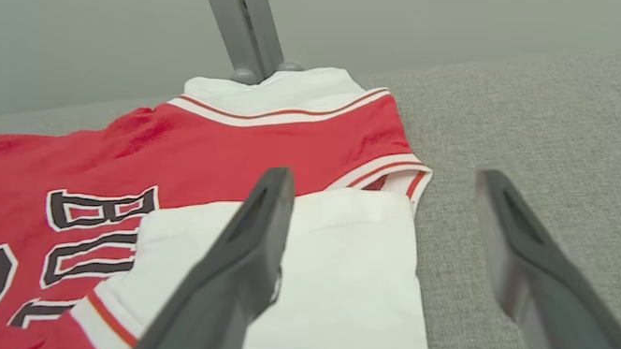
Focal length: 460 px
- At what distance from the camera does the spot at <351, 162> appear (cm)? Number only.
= 25.2
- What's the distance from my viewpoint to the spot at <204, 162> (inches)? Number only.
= 11.0
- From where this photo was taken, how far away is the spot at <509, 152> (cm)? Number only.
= 24.7
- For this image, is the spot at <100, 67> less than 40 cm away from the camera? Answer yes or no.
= no
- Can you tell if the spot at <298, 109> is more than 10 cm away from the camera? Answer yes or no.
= yes
